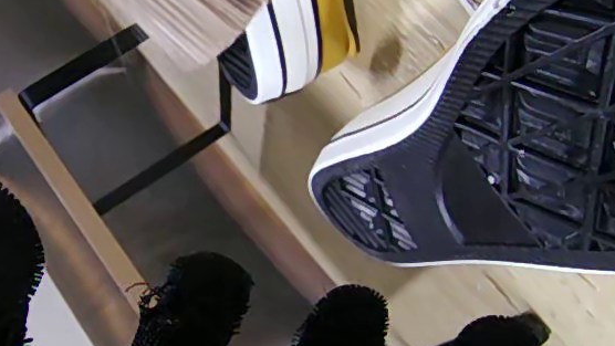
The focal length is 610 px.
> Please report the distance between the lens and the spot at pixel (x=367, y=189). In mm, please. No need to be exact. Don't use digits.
two hundred forty-nine millimetres
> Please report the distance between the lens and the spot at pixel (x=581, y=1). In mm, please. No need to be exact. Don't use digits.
one hundred forty millimetres
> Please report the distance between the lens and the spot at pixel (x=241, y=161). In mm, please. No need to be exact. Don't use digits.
six hundred three millimetres
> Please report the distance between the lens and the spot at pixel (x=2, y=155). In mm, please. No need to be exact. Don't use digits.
six hundred four millimetres
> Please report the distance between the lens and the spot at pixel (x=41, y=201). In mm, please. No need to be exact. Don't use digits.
five hundred ninety-three millimetres
